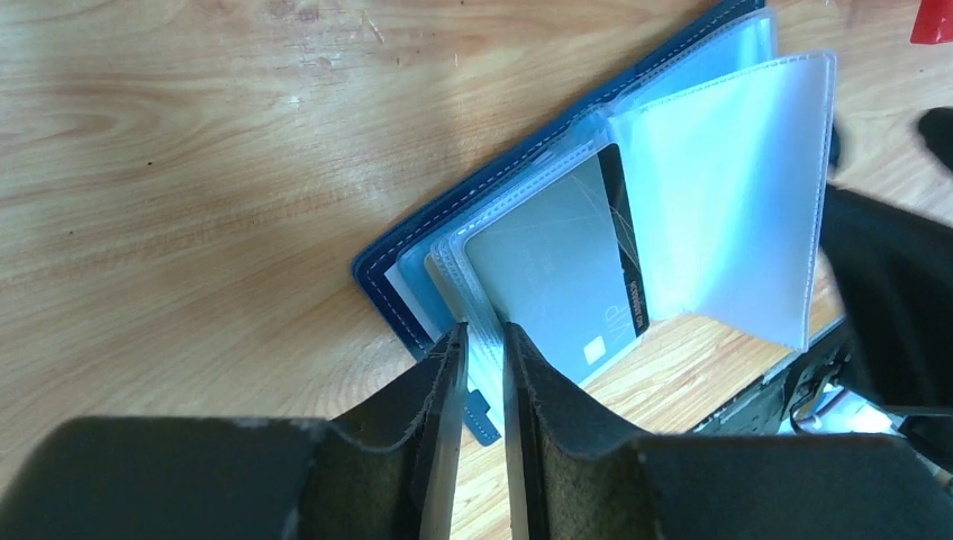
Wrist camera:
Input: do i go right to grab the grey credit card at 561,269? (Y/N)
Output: Y
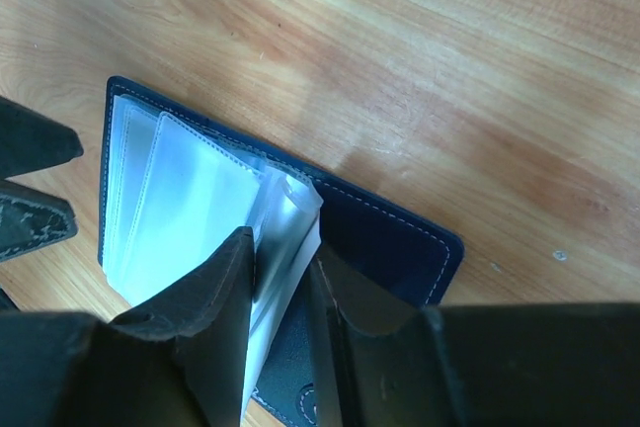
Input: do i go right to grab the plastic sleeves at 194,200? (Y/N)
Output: N
